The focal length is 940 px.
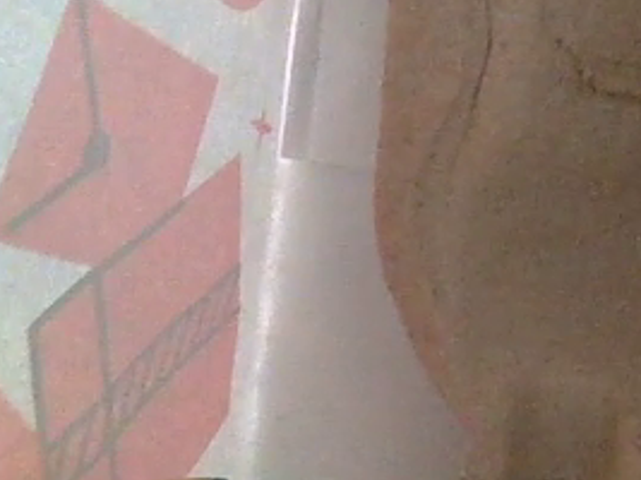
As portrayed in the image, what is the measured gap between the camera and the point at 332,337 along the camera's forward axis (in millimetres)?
159

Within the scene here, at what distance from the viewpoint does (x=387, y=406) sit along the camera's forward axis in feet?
0.523

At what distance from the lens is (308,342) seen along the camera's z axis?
0.525ft

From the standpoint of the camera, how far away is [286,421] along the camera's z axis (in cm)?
16.4

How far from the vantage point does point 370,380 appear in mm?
159

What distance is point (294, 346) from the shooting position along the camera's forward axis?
161 mm

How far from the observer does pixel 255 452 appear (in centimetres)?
16.5

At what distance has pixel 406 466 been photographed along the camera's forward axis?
161mm
